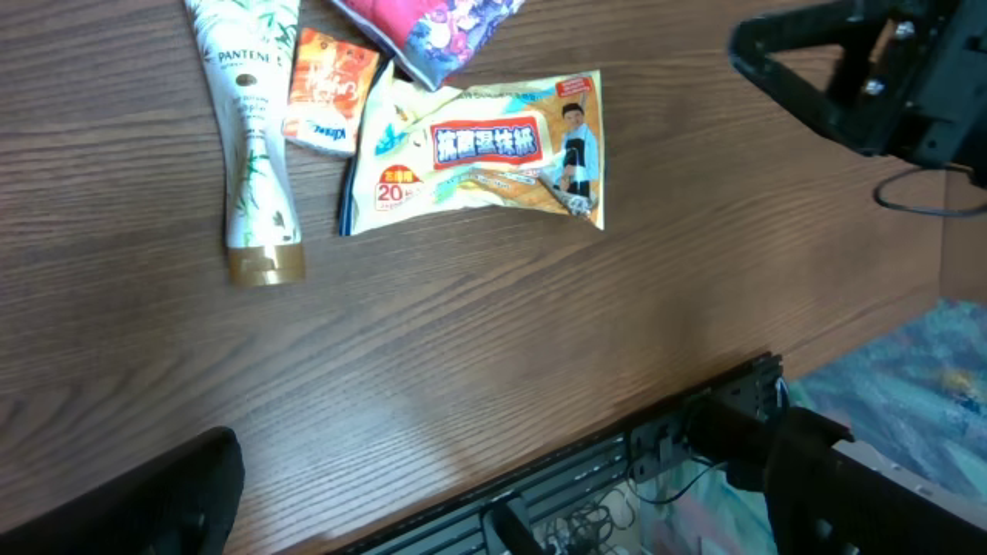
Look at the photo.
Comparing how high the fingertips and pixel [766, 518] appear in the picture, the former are higher.
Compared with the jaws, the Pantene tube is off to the left.
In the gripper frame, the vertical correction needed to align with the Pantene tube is 7.6 cm up.
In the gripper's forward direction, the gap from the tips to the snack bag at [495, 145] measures 32.0 cm.
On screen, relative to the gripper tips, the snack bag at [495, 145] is higher.
